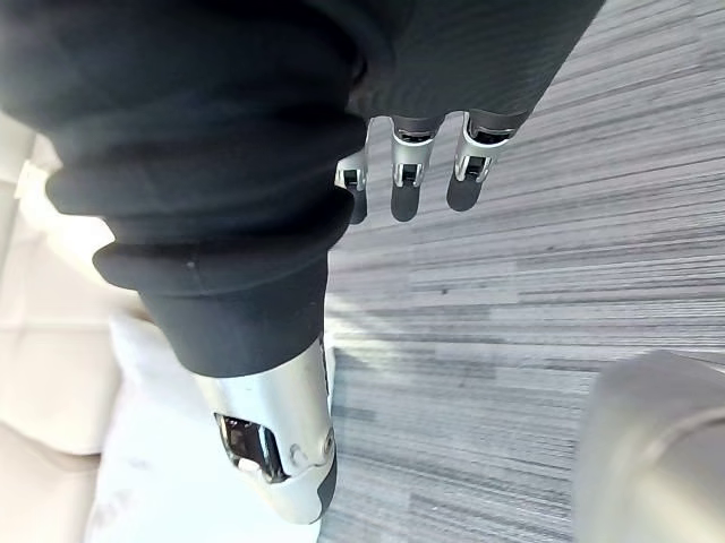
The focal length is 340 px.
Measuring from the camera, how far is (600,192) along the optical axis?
0.544 meters

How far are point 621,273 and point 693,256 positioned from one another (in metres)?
0.086

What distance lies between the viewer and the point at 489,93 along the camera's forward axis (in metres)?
0.076

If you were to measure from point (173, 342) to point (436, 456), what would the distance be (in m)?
0.626

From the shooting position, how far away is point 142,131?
4.4 centimetres

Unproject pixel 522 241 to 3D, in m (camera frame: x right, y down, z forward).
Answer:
(0.293, -0.075, 0.592)

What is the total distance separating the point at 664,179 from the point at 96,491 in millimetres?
958

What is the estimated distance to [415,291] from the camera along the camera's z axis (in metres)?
0.687

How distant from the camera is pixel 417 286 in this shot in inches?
26.98

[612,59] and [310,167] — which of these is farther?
[612,59]

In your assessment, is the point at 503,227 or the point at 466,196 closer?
the point at 466,196

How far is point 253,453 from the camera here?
0.070 m

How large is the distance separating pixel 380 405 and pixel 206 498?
12.90 inches

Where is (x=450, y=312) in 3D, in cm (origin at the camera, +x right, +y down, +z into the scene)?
(18.0, 5.2, 63.7)

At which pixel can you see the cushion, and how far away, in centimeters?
[159, 451], 49.2 centimeters

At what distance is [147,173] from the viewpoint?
0.046 meters

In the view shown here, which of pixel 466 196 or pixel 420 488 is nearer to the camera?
pixel 466 196

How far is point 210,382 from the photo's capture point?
0.218 feet
